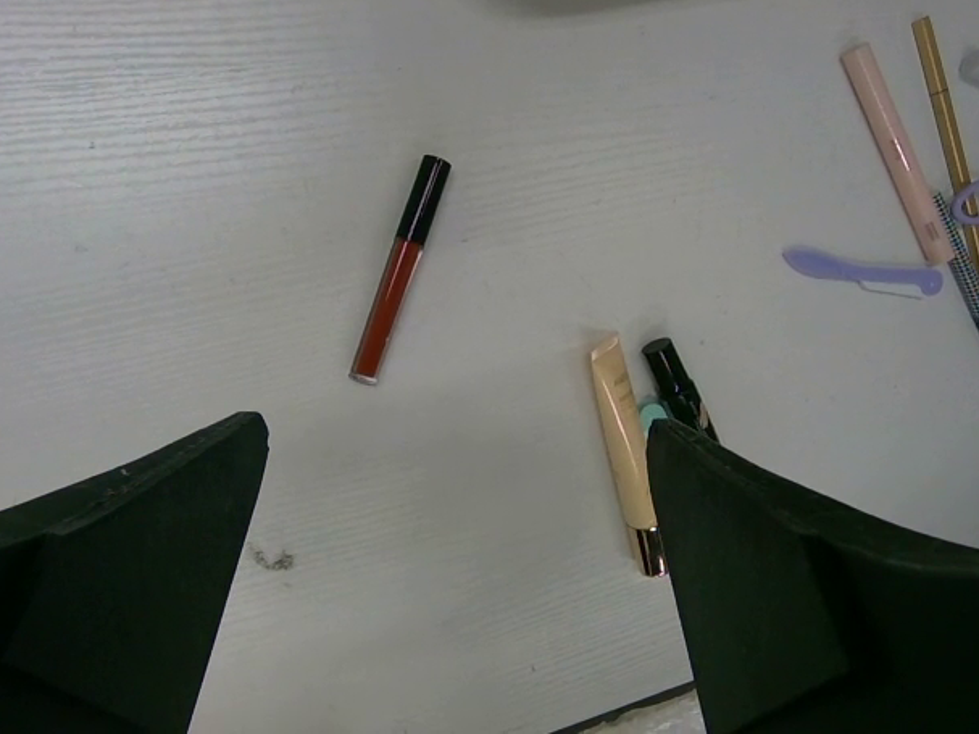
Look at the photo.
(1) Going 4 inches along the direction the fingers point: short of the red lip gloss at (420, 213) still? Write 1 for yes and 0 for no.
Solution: 1
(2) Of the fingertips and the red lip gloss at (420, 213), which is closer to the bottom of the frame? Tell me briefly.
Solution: The fingertips are nearer the bottom of the frame than the red lip gloss at (420, 213).
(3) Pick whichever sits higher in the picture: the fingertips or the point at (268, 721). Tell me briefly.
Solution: In the picture, the fingertips appear higher than the point at (268, 721).
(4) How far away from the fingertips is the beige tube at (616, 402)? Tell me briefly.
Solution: 6.7 inches, roughly.
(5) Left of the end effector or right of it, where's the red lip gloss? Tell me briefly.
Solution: Left, judging by the image.
